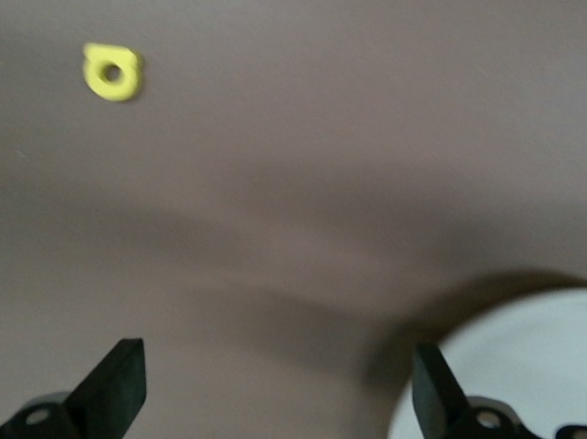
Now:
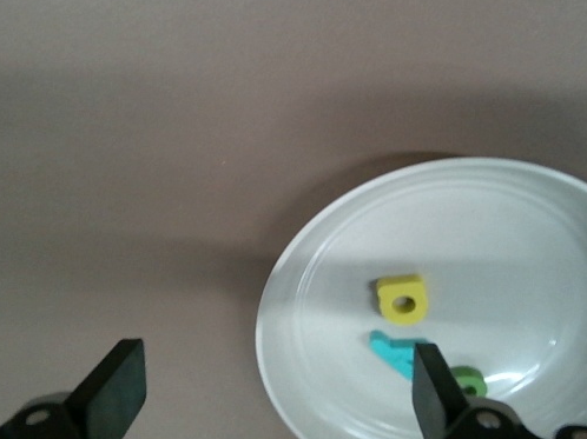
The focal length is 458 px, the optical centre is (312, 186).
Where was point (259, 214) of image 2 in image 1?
[415, 290]
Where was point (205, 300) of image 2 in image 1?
[333, 356]
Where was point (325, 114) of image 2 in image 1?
[503, 220]
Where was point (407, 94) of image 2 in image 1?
[572, 221]
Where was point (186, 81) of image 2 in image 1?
[397, 162]
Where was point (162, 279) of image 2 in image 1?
[300, 328]
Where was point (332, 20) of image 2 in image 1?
[535, 148]
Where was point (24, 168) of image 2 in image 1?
[209, 197]
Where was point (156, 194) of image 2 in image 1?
[328, 251]
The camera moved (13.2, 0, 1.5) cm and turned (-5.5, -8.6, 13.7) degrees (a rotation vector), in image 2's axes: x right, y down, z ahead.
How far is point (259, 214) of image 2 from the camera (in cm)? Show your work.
In image 1: (415, 290)
Lens distortion: small
With the camera's turn undone = (415, 290) rotated by (5.5, 8.6, -13.7) degrees = (505, 212)
Parallax in x = 505 - 259 = 246 px
Pixels from centre = 505 - 312 = 193 px
Depth = (focal length × move right - pixels from centre × move ahead) / parallax = (458 × 13.2 - 193 × 1.5) / 246 = (6045.6 - 289.5) / 246 = 5756.1 / 246 = 23.4 cm
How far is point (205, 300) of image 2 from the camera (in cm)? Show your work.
In image 1: (333, 356)
Lens distortion: small
With the camera's turn undone = (333, 356) rotated by (5.5, 8.6, -13.7) degrees = (435, 294)
Parallax in x = 435 - 205 = 230 px
Pixels from centre = 435 - 312 = 123 px
Depth = (focal length × move right - pixels from centre × move ahead) / parallax = (458 × 13.2 - 123 × 1.5) / 230 = (6045.6 - 184.5) / 230 = 5861.1 / 230 = 25.5 cm
